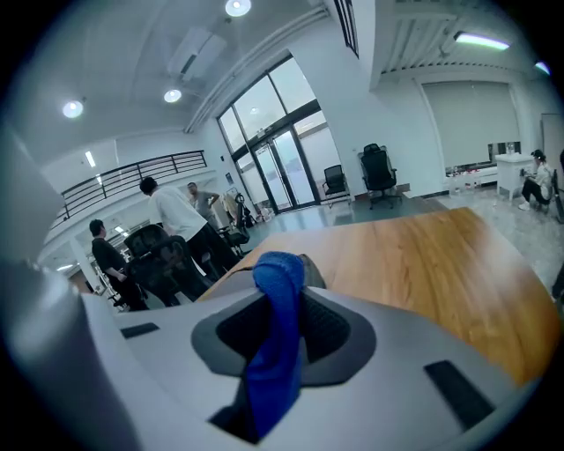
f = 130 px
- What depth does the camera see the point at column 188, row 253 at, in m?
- ~0.829 m.
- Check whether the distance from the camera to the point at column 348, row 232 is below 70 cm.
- Yes.
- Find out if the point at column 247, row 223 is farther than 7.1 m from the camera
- No.
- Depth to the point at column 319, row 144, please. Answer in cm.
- ~322.2 cm.
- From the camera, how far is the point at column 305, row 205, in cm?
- ~420.3 cm.
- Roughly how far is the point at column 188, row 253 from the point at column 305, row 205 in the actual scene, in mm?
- ~3729 mm.
